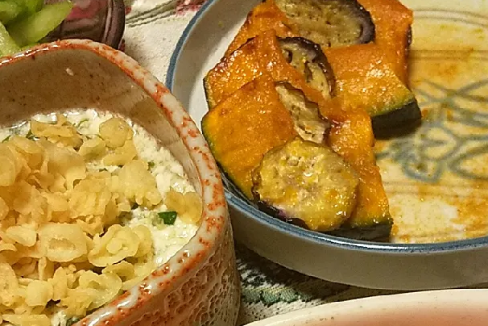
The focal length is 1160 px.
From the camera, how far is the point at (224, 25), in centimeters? ~50.2 cm.
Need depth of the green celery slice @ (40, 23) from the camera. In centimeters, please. ~48.1 cm.
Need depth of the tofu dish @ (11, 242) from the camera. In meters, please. ~0.377 m.
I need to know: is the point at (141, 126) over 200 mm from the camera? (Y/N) Y.
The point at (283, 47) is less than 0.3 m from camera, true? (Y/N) N.
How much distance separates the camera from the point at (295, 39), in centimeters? ~46.6 cm.
